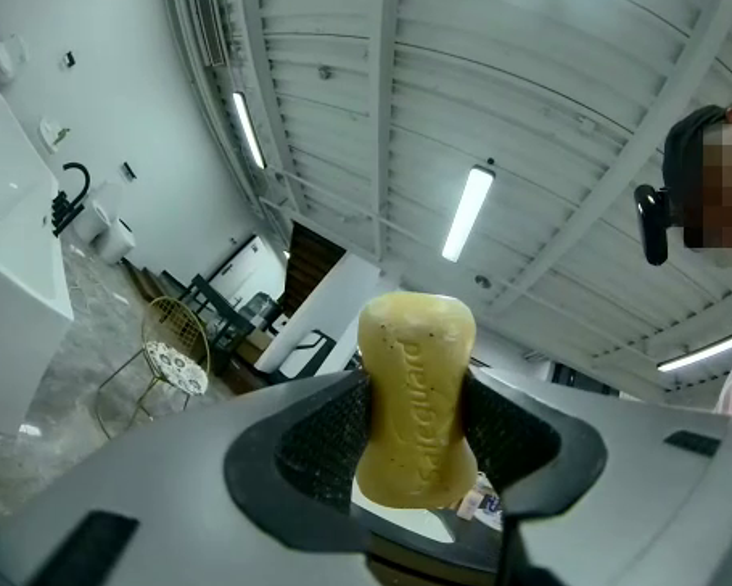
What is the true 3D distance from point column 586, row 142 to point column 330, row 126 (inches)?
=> 97.8
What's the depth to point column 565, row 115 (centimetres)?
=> 94.7
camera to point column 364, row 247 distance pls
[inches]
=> 150.9
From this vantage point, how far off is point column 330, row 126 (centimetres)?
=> 234.0
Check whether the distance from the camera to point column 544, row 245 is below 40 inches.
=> No
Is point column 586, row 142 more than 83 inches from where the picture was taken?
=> No
